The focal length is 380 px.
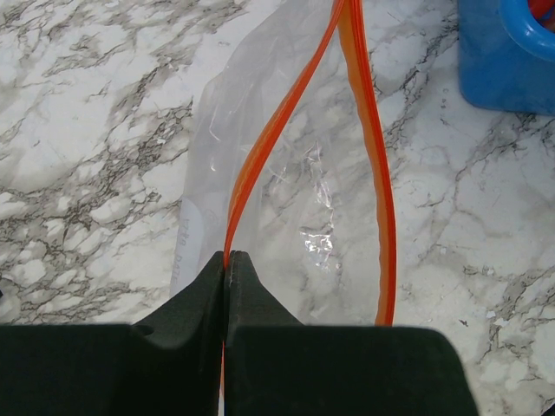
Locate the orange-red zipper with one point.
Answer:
[268, 147]

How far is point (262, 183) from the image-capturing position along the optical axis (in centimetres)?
36.5

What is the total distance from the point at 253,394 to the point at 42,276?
0.37 metres

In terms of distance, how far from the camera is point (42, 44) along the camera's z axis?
1.275 feet

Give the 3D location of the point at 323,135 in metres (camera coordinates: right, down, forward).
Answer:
(0.045, -0.072, 0.381)

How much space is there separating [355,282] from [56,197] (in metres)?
0.29

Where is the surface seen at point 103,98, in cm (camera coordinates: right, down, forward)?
(-18.1, -11.4, 37.7)

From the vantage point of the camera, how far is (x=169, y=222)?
349mm

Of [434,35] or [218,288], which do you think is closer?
[218,288]

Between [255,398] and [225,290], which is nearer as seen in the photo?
[255,398]

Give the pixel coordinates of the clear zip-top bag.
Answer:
[301,199]

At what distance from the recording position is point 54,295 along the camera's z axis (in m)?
0.32

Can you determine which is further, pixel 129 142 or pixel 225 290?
pixel 129 142

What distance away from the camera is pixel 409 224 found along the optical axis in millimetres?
363

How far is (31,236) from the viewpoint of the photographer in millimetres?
336

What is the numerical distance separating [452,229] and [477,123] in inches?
4.55

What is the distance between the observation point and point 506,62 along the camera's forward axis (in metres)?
0.32

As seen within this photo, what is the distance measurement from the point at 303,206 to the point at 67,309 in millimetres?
237

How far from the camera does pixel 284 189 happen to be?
0.36 meters
